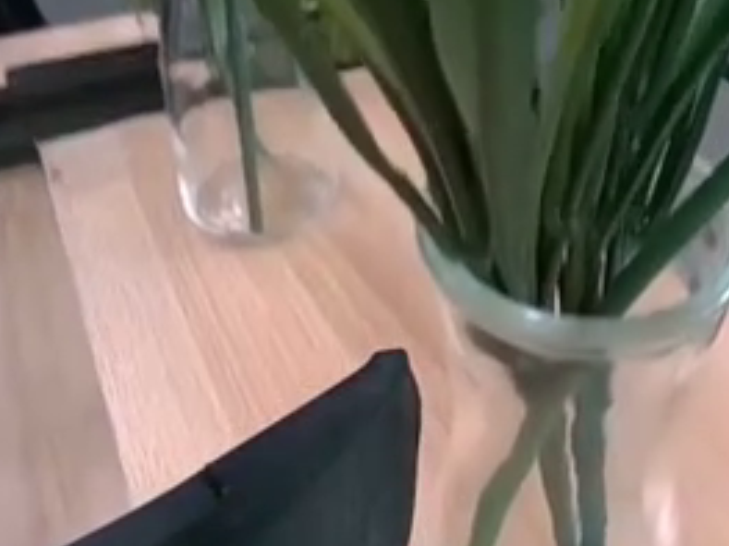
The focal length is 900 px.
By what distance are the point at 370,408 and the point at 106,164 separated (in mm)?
312

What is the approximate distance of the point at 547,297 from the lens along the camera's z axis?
0.11m

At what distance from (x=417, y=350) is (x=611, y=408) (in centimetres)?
17.0

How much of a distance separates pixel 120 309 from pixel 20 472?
0.18 meters

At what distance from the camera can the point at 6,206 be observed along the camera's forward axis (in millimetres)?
621

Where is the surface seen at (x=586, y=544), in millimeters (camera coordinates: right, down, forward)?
(38, 47, 151)

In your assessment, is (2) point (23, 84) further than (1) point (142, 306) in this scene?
Yes

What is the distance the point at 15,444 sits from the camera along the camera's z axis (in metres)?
0.48

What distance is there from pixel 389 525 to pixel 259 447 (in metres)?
0.02

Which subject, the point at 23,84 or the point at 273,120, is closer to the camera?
the point at 273,120

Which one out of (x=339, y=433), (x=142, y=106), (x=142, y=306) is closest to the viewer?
(x=339, y=433)

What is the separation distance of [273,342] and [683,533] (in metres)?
0.14

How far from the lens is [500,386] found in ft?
0.41

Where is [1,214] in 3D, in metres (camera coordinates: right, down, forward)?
(-0.216, -0.037, 0.617)

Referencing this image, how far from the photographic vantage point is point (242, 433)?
0.28 meters

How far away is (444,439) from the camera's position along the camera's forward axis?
0.26m

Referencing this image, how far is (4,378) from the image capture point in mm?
514

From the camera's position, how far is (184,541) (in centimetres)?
6.8

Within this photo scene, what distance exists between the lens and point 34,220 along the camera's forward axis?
0.61 m

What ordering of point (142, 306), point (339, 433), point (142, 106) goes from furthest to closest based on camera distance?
point (142, 106)
point (142, 306)
point (339, 433)

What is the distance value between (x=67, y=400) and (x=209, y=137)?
221 millimetres

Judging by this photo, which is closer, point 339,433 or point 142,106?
point 339,433

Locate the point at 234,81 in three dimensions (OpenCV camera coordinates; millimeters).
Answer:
(-41, -64, 313)
